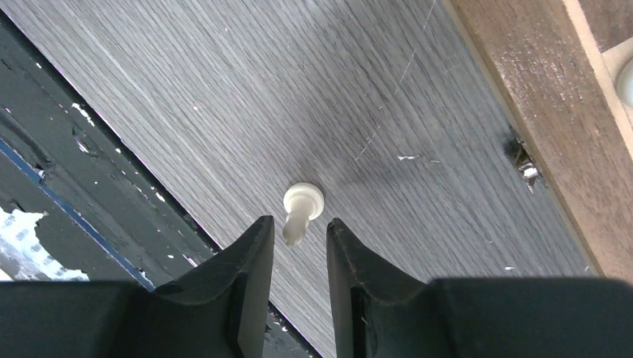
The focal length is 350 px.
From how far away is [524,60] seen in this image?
10.9 cm

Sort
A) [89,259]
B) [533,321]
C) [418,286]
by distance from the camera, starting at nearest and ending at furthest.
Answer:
[533,321] < [418,286] < [89,259]

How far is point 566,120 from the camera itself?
4.52 inches

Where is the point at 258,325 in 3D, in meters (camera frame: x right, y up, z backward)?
(-0.016, -0.041, -0.098)

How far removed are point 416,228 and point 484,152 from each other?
0.047 m

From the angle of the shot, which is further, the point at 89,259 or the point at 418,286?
the point at 89,259

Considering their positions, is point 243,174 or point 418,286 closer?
point 418,286

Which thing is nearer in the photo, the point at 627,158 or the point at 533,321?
the point at 533,321

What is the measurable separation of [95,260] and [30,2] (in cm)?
14.8

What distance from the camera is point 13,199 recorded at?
0.205 metres

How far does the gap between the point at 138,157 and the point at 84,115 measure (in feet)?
0.107

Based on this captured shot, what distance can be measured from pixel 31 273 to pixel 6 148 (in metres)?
0.098

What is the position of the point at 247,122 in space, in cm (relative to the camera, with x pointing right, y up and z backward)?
(-3.2, 2.6, -16.1)

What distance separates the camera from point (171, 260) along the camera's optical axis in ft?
0.691

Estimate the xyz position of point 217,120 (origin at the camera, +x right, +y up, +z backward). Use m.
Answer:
(-0.046, 0.027, -0.162)

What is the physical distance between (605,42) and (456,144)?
5.8 centimetres

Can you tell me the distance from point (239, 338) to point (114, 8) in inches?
5.80

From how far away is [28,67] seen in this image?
6.48 inches

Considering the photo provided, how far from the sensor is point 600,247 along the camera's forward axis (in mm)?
134

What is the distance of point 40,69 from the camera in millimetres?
164

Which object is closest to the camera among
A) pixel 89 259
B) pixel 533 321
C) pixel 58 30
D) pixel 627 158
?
pixel 533 321

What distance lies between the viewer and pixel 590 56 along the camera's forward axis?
105 mm

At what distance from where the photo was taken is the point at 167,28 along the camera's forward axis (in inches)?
5.76
